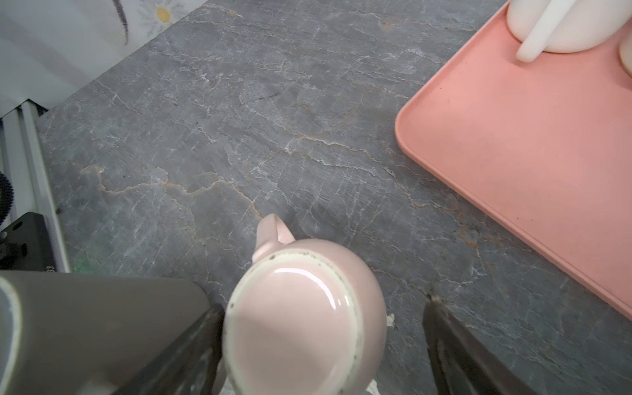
If the robot picked up the tray at (518, 132) and carried it over to the handle at (536, 41), would it move up or down in the image?
Answer: Up.
If the tray at (518, 132) moves to the left, does it get farther from the gripper?
Answer: No.
Looking at this shot, is the handle at (536, 41) on the right side of the fingertips?
Answer: Yes.
